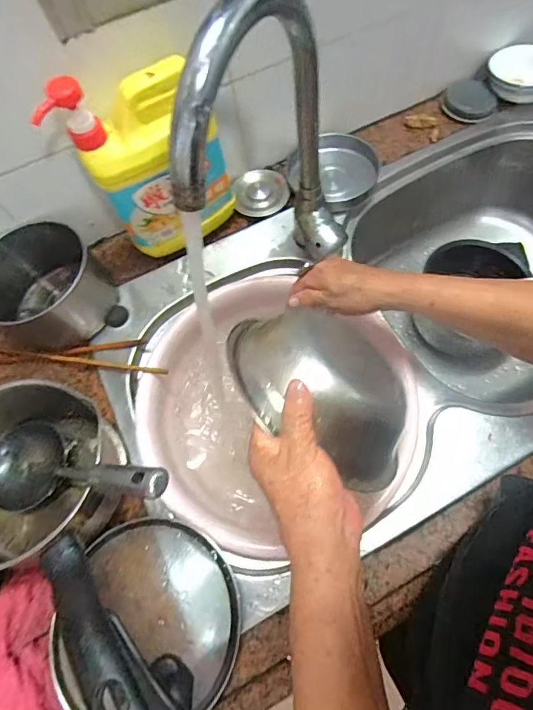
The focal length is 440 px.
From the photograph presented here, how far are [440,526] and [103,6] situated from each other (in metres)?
0.606

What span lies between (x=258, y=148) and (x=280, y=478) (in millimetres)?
522

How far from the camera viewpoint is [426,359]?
0.711 meters

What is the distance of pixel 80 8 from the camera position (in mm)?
389

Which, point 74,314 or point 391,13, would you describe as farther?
point 391,13

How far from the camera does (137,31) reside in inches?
16.50

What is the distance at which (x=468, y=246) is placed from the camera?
674 millimetres

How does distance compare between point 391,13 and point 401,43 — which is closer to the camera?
point 391,13

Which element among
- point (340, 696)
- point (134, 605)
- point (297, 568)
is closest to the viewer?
point (340, 696)

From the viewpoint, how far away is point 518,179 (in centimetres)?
71.6

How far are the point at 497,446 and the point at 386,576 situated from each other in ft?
0.585

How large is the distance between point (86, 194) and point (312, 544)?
1.819 feet

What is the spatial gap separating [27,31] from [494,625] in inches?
22.85

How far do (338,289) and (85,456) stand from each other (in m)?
0.339

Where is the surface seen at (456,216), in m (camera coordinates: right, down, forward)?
(0.355, -0.258, 0.775)

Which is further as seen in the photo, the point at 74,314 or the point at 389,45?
the point at 389,45

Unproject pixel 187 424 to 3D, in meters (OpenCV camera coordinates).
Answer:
(-0.101, 0.086, 0.582)

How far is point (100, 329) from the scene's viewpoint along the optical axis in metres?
0.578

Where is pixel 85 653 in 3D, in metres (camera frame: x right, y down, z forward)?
(-0.127, 0.210, 0.341)

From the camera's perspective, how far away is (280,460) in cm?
29.0

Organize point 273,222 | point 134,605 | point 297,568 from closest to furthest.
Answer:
point 297,568
point 134,605
point 273,222

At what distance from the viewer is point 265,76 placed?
0.507 m

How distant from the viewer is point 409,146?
2.115 ft
